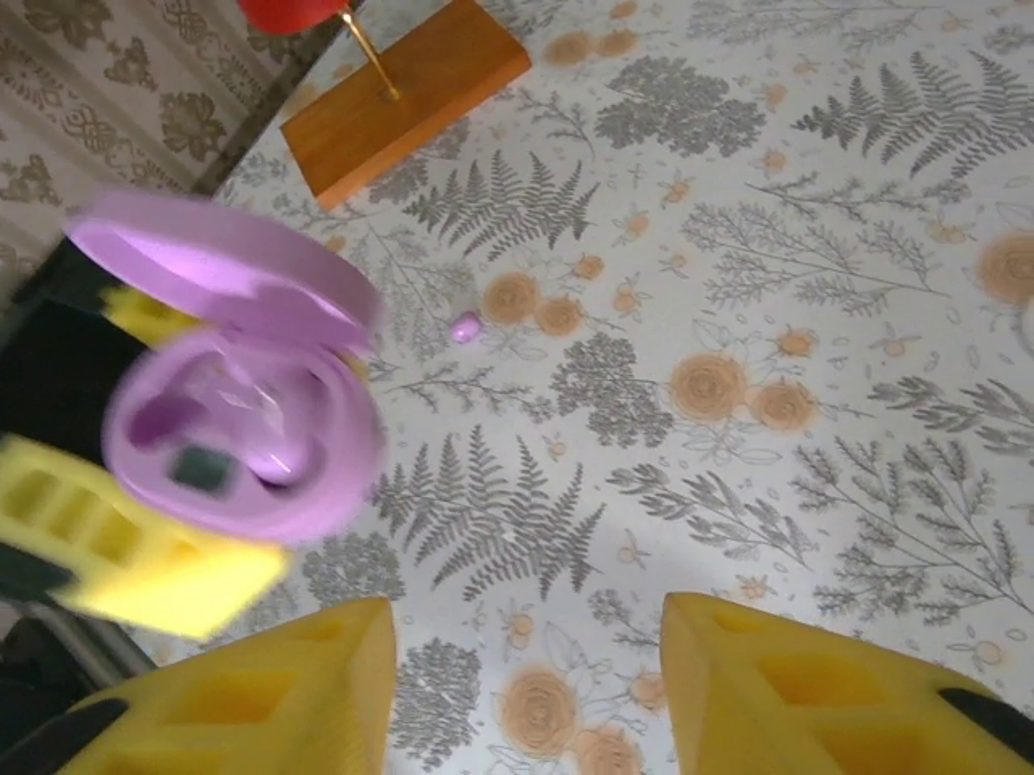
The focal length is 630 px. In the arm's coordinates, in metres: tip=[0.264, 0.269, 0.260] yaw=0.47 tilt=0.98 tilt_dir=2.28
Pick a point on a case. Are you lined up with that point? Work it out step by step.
Case: at (243, 420)
Spot straight below the gripper: (703, 691)
Gap right in the picture ≈ -0.057 m
Gap up in the picture ≈ 0.041 m
Picture right, in the arm's axes = (cos(yaw), sin(yaw)) = (cos(0.47), sin(0.47)) = (0.892, 0.453)
Picture up, in the arm's axes = (-sin(yaw), cos(yaw)) = (-0.453, 0.892)
Move = gap right × picture right + gap up × picture up = -0.057 × (0.892, 0.453) + 0.041 × (-0.453, 0.892) = (-0.069, 0.011) m
New position = tip + move = (0.264, 0.269) + (-0.069, 0.011) = (0.195, 0.280) m
Distance to move = √((-0.069)² + 0.011²) = 0.070 m
Lined up (within 0.02 m)? 0.070 ≥ 0.02, so no
